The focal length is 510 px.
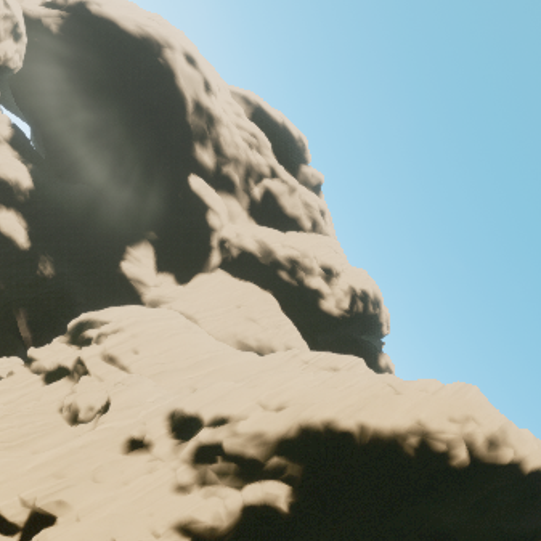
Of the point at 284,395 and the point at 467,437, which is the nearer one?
the point at 467,437

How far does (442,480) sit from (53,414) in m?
24.2

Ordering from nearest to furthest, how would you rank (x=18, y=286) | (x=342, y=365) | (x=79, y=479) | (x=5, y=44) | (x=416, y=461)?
(x=416, y=461) → (x=79, y=479) → (x=342, y=365) → (x=5, y=44) → (x=18, y=286)

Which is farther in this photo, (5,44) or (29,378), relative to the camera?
(5,44)

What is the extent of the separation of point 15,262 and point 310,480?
77842mm

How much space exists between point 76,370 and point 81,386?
3713 millimetres

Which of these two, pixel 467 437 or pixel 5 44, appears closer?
pixel 467 437

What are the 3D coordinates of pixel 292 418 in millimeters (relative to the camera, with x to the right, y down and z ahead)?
(1084, 6743, 22603)

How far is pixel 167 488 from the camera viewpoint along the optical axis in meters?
23.5

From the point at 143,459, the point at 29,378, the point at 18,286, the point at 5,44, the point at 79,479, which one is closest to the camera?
the point at 79,479

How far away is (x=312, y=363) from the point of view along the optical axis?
159 feet

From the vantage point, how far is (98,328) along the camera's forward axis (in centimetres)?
4537

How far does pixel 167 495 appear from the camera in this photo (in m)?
23.0

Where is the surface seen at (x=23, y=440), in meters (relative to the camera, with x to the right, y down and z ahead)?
(-12.81, 9.30, 28.95)

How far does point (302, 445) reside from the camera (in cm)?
2180

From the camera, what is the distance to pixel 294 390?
80.9ft

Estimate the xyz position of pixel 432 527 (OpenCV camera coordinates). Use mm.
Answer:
(7539, 12039, 21648)

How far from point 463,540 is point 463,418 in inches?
234

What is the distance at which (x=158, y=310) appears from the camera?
4748 centimetres

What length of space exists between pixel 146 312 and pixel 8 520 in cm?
2573

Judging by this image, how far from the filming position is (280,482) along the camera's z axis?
2090cm

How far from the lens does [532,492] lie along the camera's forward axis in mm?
21018

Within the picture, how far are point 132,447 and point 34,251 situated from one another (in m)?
69.1
